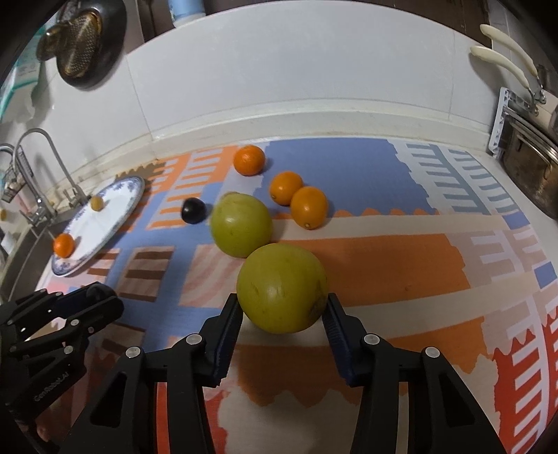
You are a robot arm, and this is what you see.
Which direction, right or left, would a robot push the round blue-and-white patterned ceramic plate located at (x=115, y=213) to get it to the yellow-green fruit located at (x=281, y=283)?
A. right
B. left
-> A.
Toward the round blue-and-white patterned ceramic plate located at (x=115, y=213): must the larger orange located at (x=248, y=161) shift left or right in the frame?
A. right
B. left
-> B.
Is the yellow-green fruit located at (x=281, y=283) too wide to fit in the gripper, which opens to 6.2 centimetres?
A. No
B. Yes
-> A.
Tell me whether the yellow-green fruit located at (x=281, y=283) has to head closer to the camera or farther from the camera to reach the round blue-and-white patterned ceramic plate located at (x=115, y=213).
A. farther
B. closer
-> A.
